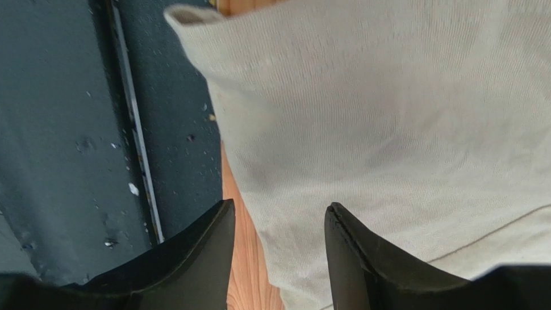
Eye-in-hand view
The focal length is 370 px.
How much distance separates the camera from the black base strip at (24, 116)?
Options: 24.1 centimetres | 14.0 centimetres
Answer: 14.0 centimetres
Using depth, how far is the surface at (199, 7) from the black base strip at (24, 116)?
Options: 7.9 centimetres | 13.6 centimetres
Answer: 7.9 centimetres
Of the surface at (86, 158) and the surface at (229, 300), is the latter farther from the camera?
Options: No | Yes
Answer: Yes
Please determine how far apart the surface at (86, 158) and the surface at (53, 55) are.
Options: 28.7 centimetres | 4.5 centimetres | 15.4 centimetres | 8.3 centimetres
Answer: 4.5 centimetres
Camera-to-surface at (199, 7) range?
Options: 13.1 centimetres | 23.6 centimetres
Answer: 13.1 centimetres
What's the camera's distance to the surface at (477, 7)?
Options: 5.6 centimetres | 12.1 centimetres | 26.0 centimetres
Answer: 12.1 centimetres
